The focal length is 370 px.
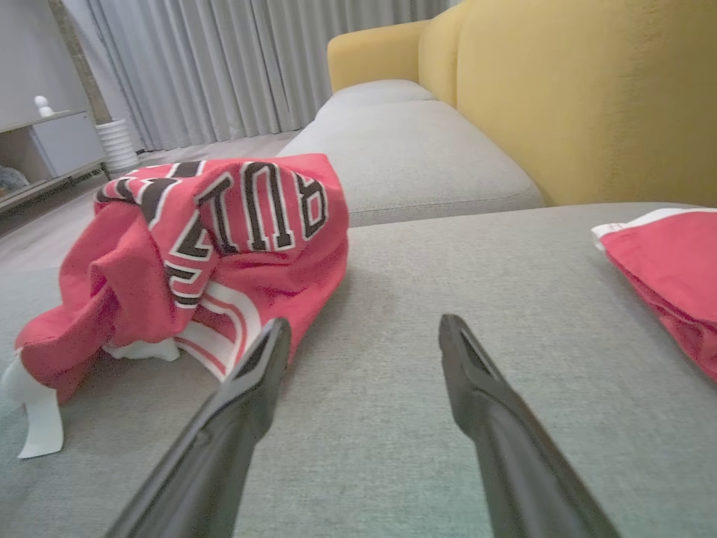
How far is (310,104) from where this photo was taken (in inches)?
137.49

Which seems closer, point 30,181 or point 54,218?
point 54,218

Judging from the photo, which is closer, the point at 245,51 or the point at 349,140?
the point at 349,140

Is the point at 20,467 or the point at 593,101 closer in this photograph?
the point at 20,467

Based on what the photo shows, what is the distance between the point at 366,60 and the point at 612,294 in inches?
106.17

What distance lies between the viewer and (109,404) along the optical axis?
209 millimetres

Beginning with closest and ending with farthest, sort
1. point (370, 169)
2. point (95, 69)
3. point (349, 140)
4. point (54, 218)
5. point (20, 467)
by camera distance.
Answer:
point (20, 467), point (370, 169), point (349, 140), point (54, 218), point (95, 69)

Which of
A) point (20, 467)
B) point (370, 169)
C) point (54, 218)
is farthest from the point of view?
point (54, 218)

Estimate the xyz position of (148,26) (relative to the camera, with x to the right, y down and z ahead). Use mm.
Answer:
(-1804, -2080, 3247)

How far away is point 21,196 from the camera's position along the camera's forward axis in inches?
81.81

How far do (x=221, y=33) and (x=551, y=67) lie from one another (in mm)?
3459

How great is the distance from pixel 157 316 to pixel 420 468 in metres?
0.15

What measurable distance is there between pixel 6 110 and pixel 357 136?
2.79 meters

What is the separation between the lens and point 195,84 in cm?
345.1

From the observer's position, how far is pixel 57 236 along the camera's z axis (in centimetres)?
179.6

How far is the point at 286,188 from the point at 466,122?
88.0 cm

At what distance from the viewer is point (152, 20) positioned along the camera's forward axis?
3227 mm

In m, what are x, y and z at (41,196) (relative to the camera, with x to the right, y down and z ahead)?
(-2.254, -0.515, 2.601)

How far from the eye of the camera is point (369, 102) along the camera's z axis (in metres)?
1.61

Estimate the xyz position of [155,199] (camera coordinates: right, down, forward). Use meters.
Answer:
(-0.104, -0.035, 0.192)

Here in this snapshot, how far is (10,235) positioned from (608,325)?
8.796 ft

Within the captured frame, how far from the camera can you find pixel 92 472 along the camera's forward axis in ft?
0.57

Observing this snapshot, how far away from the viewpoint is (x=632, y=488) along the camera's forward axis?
0.455ft
